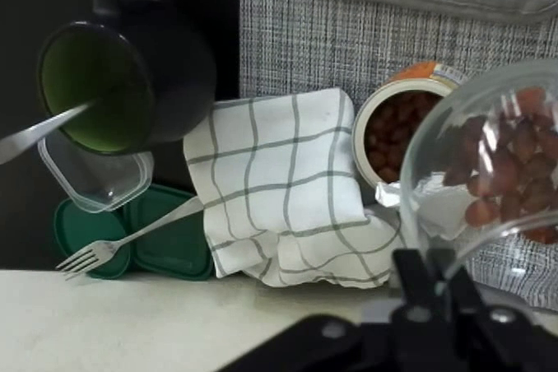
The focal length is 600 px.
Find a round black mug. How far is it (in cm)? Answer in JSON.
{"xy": [127, 60], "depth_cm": 38.2}
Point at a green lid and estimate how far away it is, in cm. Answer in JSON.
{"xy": [80, 226], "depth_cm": 58.9}
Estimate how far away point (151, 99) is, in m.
0.387
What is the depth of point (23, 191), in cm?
60.0
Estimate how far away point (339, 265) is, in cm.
46.0
